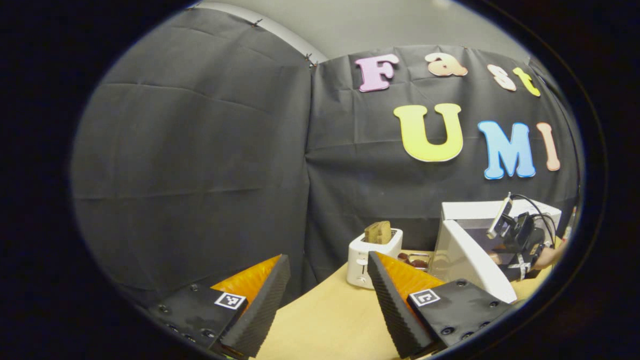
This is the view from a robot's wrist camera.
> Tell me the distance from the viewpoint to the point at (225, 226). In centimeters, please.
58.6 cm
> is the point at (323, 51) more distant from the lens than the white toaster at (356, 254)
yes
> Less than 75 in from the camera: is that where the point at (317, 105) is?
yes
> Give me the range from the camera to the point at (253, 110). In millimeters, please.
716 mm
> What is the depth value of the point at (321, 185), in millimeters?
938 mm
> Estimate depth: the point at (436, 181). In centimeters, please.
66.1 cm
